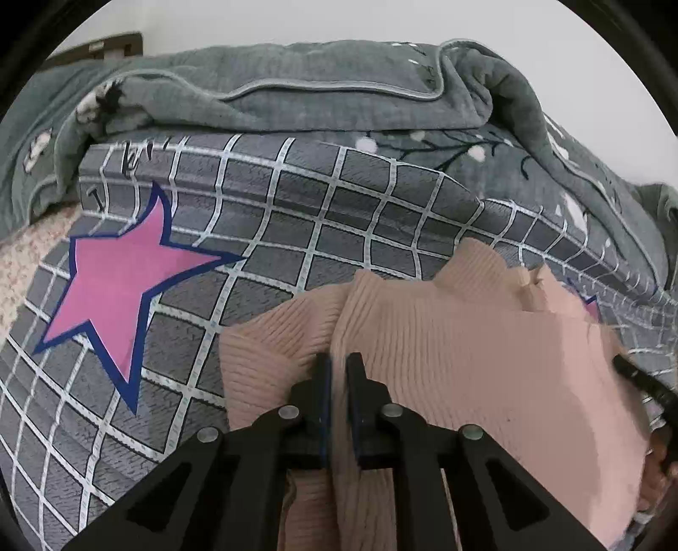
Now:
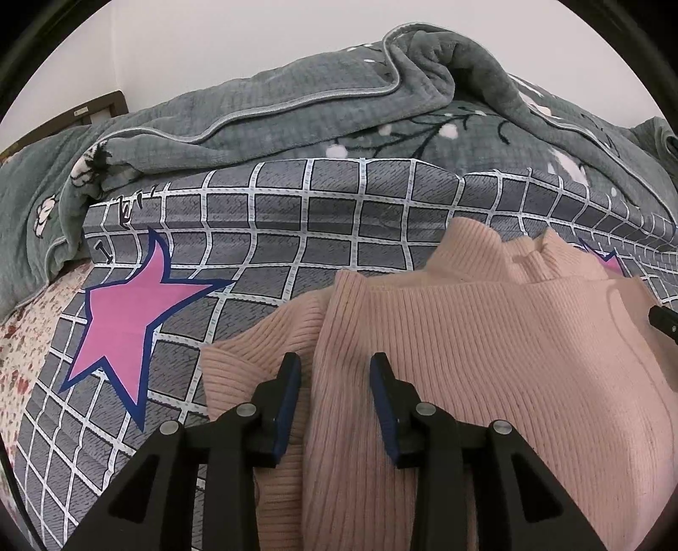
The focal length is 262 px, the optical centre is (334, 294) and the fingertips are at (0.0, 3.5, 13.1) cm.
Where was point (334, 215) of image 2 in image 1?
[355, 209]
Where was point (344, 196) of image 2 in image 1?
[370, 193]
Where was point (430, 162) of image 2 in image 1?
[455, 178]
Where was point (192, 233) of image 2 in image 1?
[201, 196]
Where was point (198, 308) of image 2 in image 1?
[206, 283]
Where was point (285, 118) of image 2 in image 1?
[323, 99]
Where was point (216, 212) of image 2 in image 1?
[234, 180]
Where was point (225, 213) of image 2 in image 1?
[244, 183]
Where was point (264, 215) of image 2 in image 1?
[285, 194]
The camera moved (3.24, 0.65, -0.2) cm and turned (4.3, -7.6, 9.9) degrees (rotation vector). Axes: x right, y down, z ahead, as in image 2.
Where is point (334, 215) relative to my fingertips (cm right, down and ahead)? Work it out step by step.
Same point in image 1: (355, 209)
Lens distortion: small
With the camera's turn undone = (355, 209) rotated by (-4.3, 7.6, -9.9) degrees = (376, 224)
Shift in x = 376 - 334 = 42 px
Pixels from centre = 376 - 334 = 42 px
Depth = (focal length × move right - pixels from centre × move ahead) / shift = (262 × 3.24 - 42 × (-0.2)) / 42 = (848.88 - (-8.4)) / 42 = 857.28 / 42 = 20.4 cm
Right of the camera ≈ -0.1 cm
Down from the camera ≈ -6.4 cm
From the fingertips = (right, down, depth) - fingertips = (-0.1, -6.4, 20.4) - (0.0, 3.5, 13.1) = (-0.1, -9.9, 7.3) cm
Would the fingertips close on that exact spot? no
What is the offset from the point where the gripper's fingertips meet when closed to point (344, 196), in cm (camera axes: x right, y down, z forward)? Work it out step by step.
Same point in image 1: (370, 193)
Lens distortion: small
With the camera's turn undone = (370, 193) rotated by (-4.3, 7.6, -9.9) degrees = (388, 205)
Shift in x = 388 - 344 = 44 px
Pixels from centre = 388 - 334 = 54 px
Depth = (focal length × move right - pixels from centre × move ahead) / shift = (262 × 3.24 - 54 × (-0.2)) / 44 = (848.88 - (-10.8)) / 44 = 859.68 / 44 = 19.5 cm
Right of the camera ≈ 0.8 cm
Down from the camera ≈ -7.7 cm
From the fingertips = (right, down, depth) - fingertips = (0.8, -7.7, 19.5) - (0.0, 3.5, 13.1) = (0.8, -11.2, 6.4) cm
Would the fingertips close on that exact spot? no
